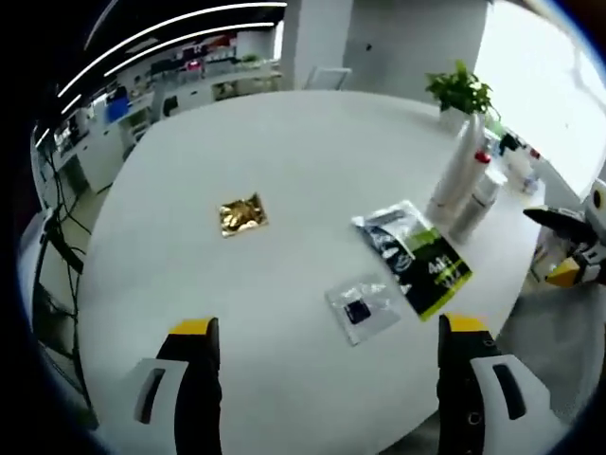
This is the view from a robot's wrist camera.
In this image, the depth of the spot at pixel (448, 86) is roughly 604 millimetres.
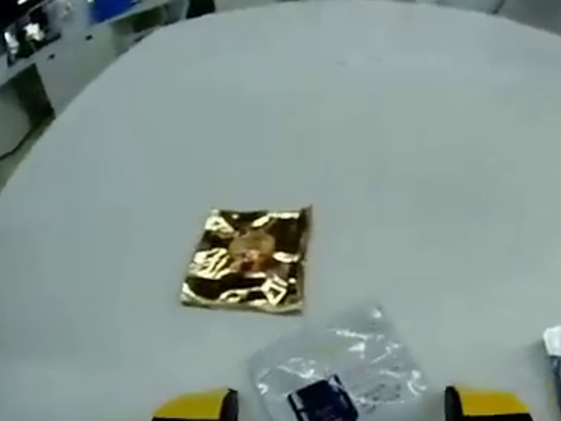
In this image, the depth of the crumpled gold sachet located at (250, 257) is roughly 169 millimetres.
